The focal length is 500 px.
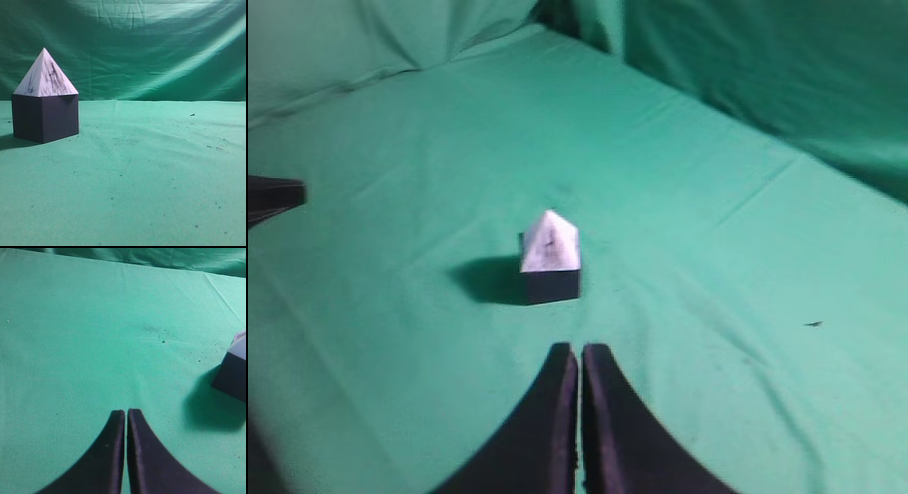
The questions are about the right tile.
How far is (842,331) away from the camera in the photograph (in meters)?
0.56

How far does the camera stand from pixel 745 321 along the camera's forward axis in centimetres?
56.5

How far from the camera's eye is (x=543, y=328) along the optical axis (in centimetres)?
55.2

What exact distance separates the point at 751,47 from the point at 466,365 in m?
0.63

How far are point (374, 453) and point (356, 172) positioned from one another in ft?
1.41

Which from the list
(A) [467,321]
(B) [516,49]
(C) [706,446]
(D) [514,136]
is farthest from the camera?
(B) [516,49]

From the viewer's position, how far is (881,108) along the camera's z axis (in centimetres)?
69.5

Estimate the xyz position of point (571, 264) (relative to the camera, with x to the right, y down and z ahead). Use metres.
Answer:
(-0.009, 0.037, 0.526)

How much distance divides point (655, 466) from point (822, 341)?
547mm

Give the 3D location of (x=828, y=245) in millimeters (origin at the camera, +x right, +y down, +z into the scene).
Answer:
(314, 22, 647)

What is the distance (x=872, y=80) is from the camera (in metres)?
0.68

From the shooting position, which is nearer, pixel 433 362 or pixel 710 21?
pixel 433 362

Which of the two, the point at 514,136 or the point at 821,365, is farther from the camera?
the point at 514,136

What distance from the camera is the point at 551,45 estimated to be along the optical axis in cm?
105.1

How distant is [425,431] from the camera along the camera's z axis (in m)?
0.47

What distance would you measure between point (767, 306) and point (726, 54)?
1.478 feet

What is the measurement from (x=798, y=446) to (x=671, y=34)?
0.69 metres

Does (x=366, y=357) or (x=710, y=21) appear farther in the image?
(x=710, y=21)

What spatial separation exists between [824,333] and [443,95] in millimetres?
717

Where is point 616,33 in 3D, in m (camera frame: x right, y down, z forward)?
(0.071, -0.384, 0.997)

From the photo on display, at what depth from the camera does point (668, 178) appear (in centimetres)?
74.0

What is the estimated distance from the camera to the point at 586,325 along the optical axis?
556 mm

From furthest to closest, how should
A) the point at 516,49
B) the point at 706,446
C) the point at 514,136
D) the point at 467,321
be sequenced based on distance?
the point at 516,49, the point at 514,136, the point at 467,321, the point at 706,446
